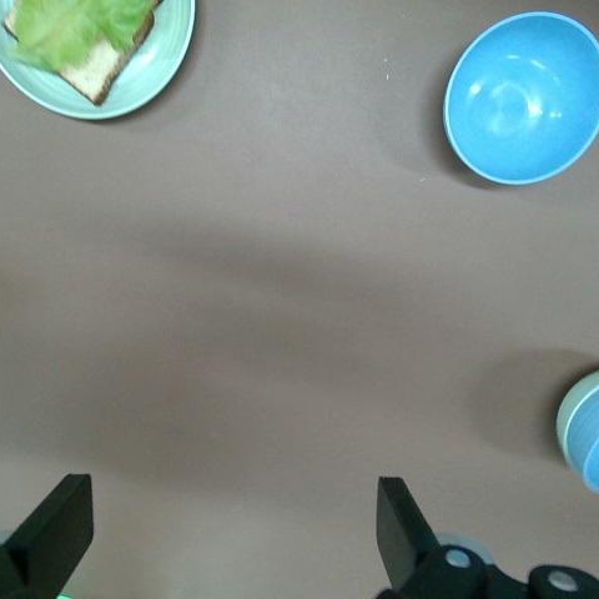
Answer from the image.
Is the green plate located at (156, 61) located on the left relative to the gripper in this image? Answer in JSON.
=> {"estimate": true}
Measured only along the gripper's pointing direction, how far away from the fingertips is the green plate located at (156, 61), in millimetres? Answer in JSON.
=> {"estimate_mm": 307}
